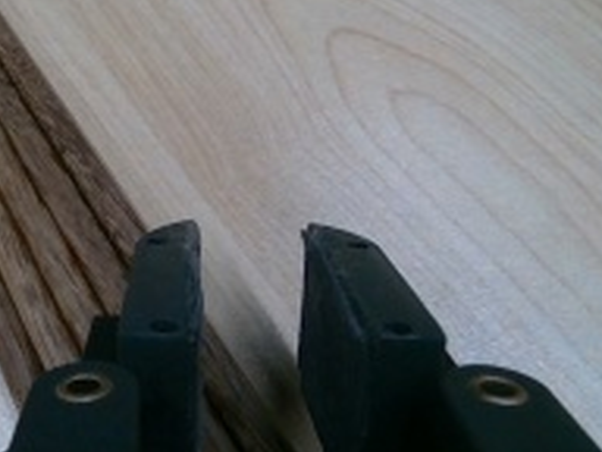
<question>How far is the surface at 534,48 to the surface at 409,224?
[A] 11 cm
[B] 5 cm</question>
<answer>B</answer>
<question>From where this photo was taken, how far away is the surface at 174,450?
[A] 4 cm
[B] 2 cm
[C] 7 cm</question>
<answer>C</answer>
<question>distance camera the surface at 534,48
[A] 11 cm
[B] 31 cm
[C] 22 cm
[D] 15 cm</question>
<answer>D</answer>
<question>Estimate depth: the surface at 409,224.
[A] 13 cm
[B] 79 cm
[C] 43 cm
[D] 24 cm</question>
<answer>A</answer>
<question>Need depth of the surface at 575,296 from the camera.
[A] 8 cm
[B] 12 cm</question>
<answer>B</answer>
